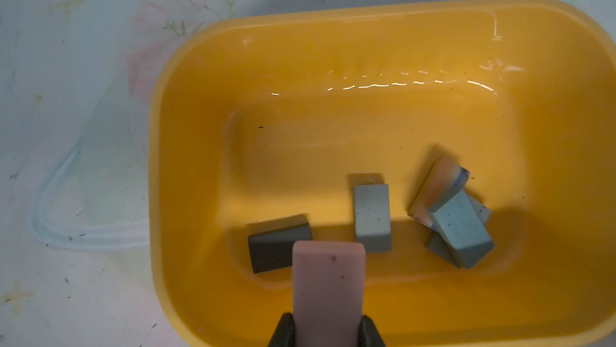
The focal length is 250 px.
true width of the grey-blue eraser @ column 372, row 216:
2.4 cm
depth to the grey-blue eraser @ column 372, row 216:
17.1 cm
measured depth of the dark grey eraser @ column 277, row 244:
17.5 cm
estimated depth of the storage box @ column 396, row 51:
15.4 cm
